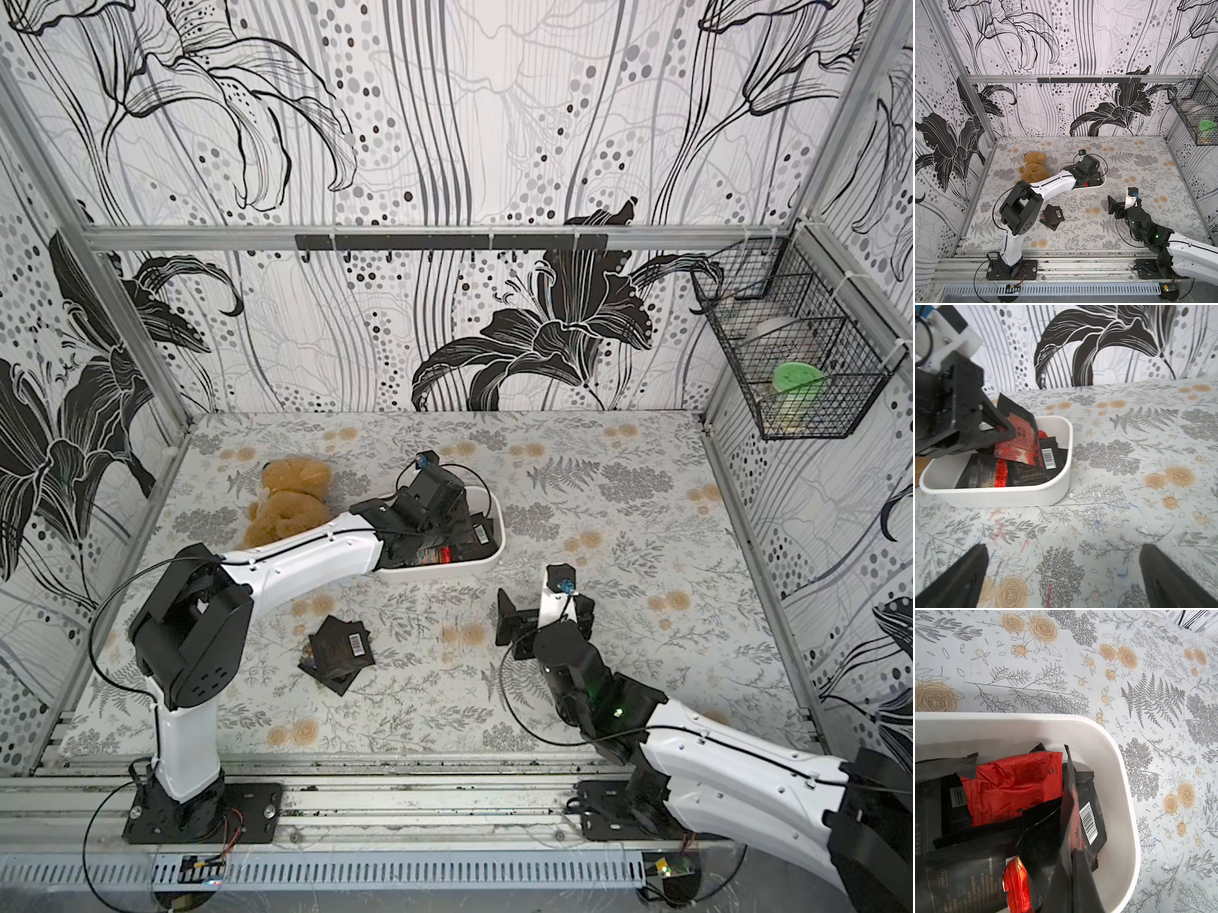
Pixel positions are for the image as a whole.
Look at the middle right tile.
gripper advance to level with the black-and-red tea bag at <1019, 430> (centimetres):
17.2
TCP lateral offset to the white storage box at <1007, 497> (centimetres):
8.2 to the left
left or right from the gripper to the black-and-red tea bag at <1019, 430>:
left
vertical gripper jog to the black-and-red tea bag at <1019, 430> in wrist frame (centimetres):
0.9 up
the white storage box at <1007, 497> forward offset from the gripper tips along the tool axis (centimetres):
12.8
